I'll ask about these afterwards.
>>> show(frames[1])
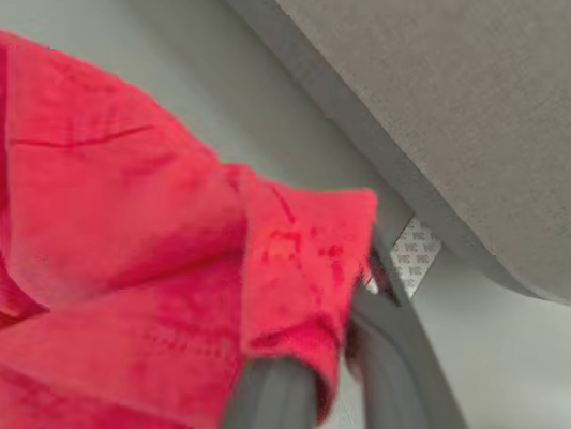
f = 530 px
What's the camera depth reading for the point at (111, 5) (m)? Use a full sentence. The picture puts the point at (111, 5) at a depth of 0.352 meters.
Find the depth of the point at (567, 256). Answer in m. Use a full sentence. The range from the camera to the point at (567, 256) is 0.326 meters.
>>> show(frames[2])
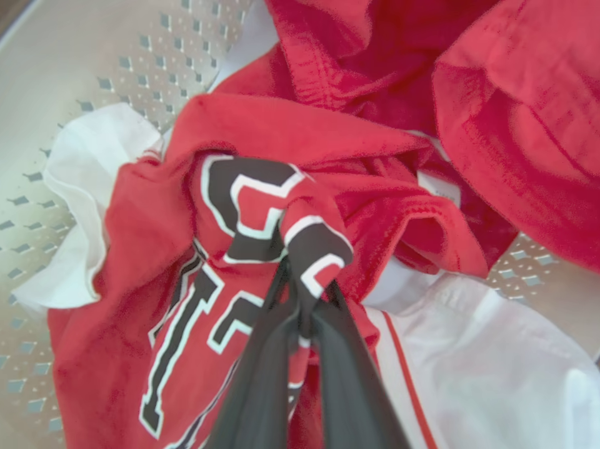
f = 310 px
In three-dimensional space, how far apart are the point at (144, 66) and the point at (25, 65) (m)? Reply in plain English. Straight-line distance, the point at (144, 66) to the point at (25, 65): 0.052 meters.
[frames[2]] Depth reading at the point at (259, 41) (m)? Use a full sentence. The distance between the lens and the point at (259, 41) is 0.185 meters.
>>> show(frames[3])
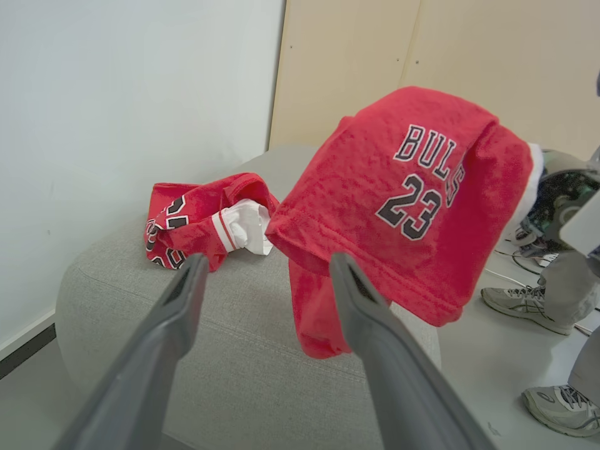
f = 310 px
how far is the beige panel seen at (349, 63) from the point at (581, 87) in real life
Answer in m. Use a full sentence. The distance separating the point at (581, 87) and the beige panel seen at (349, 63) is roughly 0.938 meters.
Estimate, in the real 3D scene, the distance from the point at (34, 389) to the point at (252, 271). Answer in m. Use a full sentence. The distance of the point at (34, 389) from the point at (252, 271) is about 0.541 meters.
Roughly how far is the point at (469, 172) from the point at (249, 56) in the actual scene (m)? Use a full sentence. The actual distance between the point at (469, 172) and the point at (249, 56) is close to 1.288 meters.
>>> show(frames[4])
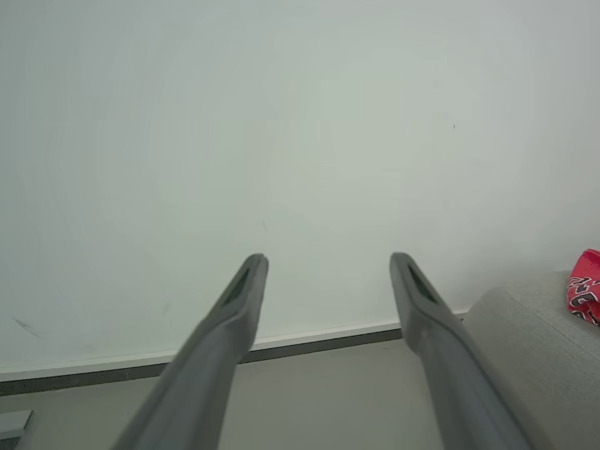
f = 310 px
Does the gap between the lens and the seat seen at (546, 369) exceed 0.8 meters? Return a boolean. False
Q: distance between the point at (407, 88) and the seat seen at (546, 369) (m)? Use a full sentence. A string stretched from the point at (407, 88) to the seat seen at (546, 369) would measure 0.556 meters.
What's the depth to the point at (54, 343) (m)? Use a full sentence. From the viewpoint of this photo, the point at (54, 343) is 0.633 meters away.
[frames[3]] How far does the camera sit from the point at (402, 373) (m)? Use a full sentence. Measured from the camera, the point at (402, 373) is 0.068 meters away.
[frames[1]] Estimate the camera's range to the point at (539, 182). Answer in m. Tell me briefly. The point at (539, 182) is at a depth of 0.301 meters.
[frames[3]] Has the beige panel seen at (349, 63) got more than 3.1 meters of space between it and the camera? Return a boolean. False
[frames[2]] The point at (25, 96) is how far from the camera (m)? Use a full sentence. The range from the camera to the point at (25, 96) is 0.110 meters.
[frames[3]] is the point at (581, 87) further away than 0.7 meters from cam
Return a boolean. True
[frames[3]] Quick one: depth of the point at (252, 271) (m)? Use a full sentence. From the look of it, the point at (252, 271) is 0.420 meters from the camera.
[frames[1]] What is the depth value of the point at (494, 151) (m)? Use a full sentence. The camera is separated from the point at (494, 151) by 0.305 meters.
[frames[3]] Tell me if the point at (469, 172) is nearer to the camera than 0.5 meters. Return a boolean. True
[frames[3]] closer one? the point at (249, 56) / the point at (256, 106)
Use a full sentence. Of the point at (249, 56) and the point at (256, 106), nearest the camera position is the point at (249, 56).
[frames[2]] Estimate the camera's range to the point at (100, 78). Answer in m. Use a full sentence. Along the camera's viewing axis, the point at (100, 78) is 0.131 meters out.
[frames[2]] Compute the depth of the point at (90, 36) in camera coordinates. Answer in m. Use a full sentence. The picture puts the point at (90, 36) at a depth of 0.116 meters.
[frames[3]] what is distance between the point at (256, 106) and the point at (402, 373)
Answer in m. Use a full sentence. The estimated distance from the point at (402, 373) to the point at (256, 106) is 1.527 meters.
